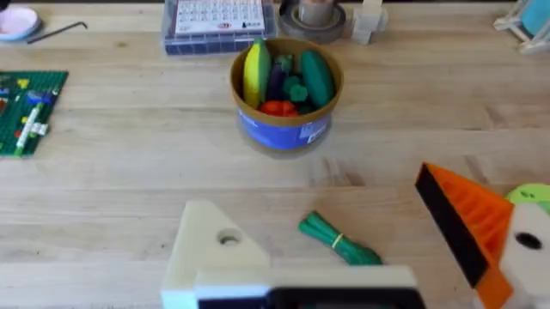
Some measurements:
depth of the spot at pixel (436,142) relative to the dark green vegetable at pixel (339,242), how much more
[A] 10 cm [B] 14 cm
A
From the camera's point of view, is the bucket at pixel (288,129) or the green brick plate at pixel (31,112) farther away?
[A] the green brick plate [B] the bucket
A
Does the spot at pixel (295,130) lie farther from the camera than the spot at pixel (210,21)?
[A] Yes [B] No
B
